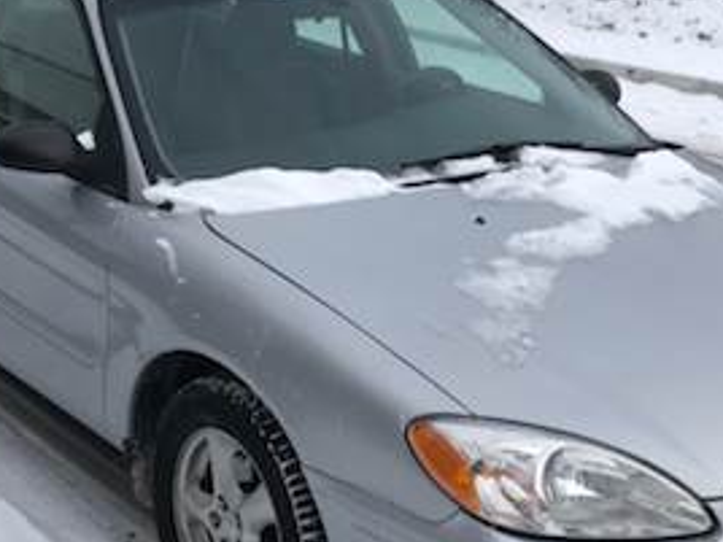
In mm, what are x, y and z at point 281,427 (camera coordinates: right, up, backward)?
(-160, -315, -2947)

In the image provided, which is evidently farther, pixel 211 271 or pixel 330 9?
pixel 330 9

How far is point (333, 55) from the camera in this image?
402cm

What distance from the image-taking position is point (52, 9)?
4048 mm

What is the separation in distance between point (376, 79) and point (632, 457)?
1704mm

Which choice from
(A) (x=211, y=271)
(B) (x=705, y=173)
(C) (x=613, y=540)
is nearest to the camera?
(C) (x=613, y=540)

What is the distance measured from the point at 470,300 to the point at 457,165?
0.80 m

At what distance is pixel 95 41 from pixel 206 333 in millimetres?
1043

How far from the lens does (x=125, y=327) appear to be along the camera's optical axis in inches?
134

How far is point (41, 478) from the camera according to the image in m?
4.11

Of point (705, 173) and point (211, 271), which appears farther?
point (705, 173)

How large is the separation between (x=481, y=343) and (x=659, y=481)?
1.45 feet

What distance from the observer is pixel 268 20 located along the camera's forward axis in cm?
397

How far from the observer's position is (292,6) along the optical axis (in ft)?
13.4

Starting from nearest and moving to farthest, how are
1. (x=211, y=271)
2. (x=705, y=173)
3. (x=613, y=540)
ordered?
(x=613, y=540) < (x=211, y=271) < (x=705, y=173)

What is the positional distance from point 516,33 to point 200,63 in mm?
1216

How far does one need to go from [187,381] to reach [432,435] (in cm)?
84

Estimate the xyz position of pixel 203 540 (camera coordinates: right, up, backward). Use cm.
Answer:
(-36, -61, -329)

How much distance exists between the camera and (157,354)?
10.8 feet

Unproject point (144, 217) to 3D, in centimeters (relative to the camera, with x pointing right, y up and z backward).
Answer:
(-50, 12, -341)

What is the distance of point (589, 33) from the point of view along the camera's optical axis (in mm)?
14973

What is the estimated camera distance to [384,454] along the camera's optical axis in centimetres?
271
